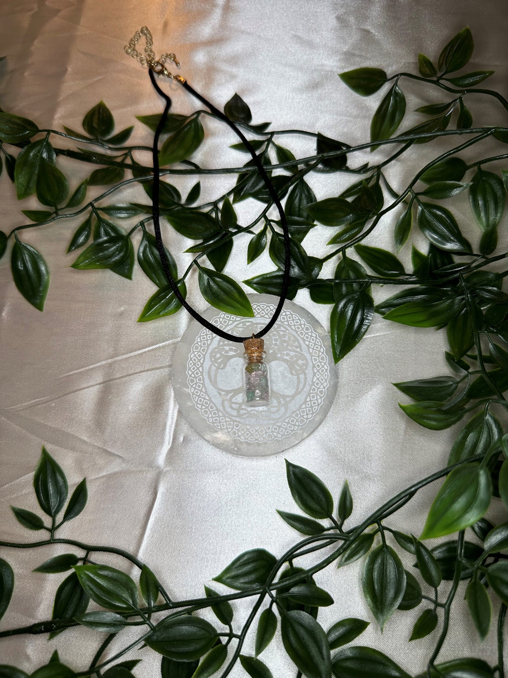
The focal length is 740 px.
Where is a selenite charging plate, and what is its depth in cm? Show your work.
Pixel: (225, 386)
Opposite edges: (177, 399), (332, 361)
Apparent size = √((332 - 177)² + (399 - 361)²) = 160 px
True size ≈ 9.1 cm
Distance = focal length × true size / apparent size = 740 × 9.1 / 160 = 42.1 cm
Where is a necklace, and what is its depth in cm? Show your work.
Pixel: (255, 340)
Opposite edges: (146, 28), (268, 403)
Apparent size = √((268 - 146)² + (403 - 28)²) = 394 px
True size ≈ 21.9 cm
Distance = focal length × true size / apparent size = 740 × 21.9 / 394 = 41.1 cm
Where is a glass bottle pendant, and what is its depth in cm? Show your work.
Pixel: (256, 373)
Opposite edges: (252, 334), (257, 407)
Apparent size = √((257 - 252)² + (407 - 334)²) = 73 px
True size ≈ 4.0 cm
Distance = focal length × true size / apparent size = 740 × 4.0 / 73 = 40.5 cm
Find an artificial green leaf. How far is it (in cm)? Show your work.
Pixel: (383, 582)
Opposite edges: (381, 630), (383, 544)
Apparent size = √((383 - 381)² + (630 - 544)²) = 86 px
True size ≈ 4.2 cm
Distance = focal length × true size / apparent size = 740 × 4.2 / 86 = 36.1 cm
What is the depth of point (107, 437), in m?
0.420
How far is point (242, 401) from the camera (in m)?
0.416
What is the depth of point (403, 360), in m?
0.424
